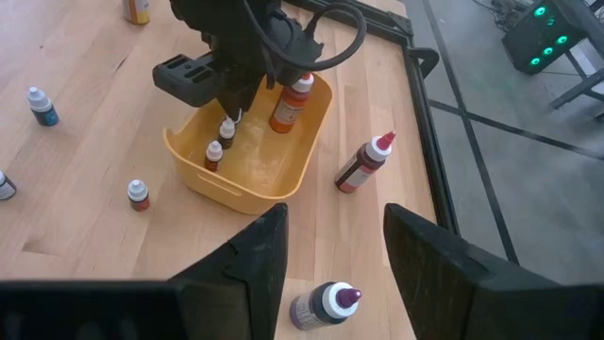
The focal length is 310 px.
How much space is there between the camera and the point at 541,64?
116.87 inches

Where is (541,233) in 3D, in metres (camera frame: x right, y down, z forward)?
(1.420, 0.385, 1.795)

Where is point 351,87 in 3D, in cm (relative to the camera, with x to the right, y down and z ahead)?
(9.2, -14.7, 55.5)

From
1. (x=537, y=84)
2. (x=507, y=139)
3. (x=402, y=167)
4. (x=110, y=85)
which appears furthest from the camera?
(x=537, y=84)

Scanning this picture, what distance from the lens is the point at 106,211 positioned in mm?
312

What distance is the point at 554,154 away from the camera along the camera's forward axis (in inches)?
90.93

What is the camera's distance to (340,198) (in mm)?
422

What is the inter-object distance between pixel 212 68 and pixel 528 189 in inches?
91.13

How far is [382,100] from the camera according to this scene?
0.567m

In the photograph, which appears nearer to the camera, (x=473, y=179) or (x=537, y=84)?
(x=473, y=179)

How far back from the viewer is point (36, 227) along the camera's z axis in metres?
0.285

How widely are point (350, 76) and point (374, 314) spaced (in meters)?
0.401

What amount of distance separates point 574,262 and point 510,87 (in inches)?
61.57

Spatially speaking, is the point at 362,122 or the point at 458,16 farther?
the point at 458,16

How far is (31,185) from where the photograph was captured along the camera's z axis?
0.988 feet

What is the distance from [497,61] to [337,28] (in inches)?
116.95

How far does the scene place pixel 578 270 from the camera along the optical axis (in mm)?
1735

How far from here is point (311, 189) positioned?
41.4 cm

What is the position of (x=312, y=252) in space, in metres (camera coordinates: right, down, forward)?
(0.015, 0.101, 0.368)

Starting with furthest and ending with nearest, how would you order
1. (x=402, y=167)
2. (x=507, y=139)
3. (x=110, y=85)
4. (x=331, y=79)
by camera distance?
1. (x=507, y=139)
2. (x=331, y=79)
3. (x=402, y=167)
4. (x=110, y=85)

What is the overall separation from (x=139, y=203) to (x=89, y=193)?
2.21 inches

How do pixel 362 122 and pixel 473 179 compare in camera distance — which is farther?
pixel 473 179

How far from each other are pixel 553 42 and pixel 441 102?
1635mm
